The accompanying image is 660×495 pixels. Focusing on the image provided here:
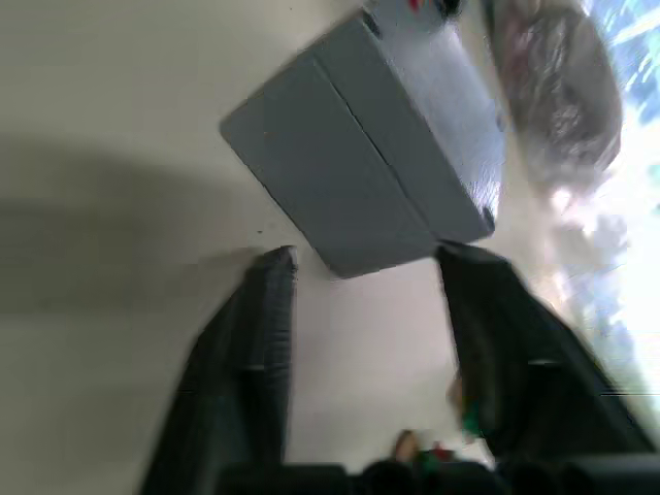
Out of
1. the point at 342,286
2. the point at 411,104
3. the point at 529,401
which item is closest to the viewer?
the point at 529,401

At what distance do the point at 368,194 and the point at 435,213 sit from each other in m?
0.019

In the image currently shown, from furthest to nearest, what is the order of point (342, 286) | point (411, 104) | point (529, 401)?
point (342, 286), point (411, 104), point (529, 401)

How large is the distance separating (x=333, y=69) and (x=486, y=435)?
82 mm

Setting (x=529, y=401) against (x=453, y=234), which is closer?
(x=529, y=401)

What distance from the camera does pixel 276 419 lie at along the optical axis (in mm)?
68

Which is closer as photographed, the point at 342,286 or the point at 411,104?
the point at 411,104

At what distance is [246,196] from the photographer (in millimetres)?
124

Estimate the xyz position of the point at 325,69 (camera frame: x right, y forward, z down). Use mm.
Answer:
(-1, 91, -40)

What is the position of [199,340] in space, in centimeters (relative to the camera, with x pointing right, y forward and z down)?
(-2.2, 6.8, 1.6)

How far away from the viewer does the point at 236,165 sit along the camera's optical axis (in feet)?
0.405

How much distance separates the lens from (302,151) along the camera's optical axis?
109mm

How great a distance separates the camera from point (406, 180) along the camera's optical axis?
101 millimetres

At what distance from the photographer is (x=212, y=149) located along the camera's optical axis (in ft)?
0.387

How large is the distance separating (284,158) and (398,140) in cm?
3.3

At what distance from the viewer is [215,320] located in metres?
0.071

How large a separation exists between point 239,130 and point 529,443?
0.332 feet

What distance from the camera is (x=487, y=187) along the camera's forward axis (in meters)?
0.109

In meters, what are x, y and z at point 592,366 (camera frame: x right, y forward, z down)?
(0.043, 0.064, 0.020)

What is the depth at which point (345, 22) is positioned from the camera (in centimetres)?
8.6

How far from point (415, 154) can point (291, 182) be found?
3.8 centimetres
